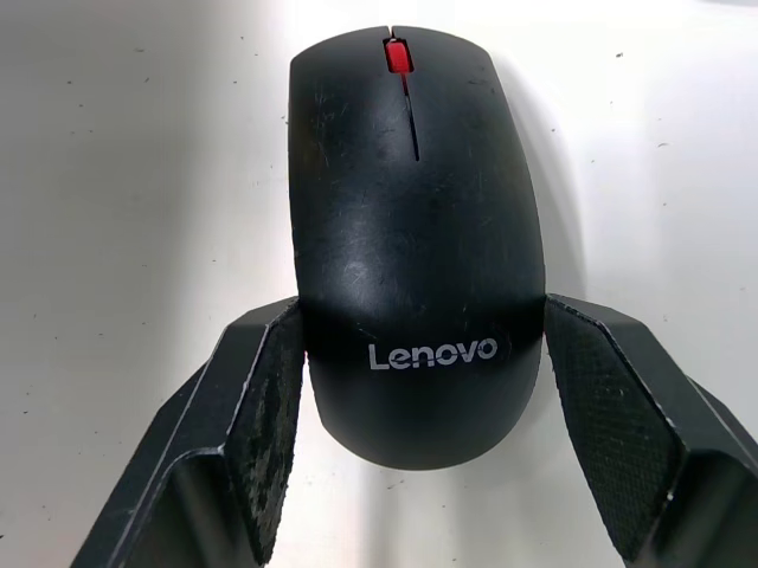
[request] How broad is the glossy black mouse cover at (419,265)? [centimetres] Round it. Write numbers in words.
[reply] five centimetres
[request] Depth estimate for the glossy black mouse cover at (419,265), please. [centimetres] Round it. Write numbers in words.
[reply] nine centimetres
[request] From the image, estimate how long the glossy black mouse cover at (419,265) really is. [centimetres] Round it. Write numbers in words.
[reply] ten centimetres
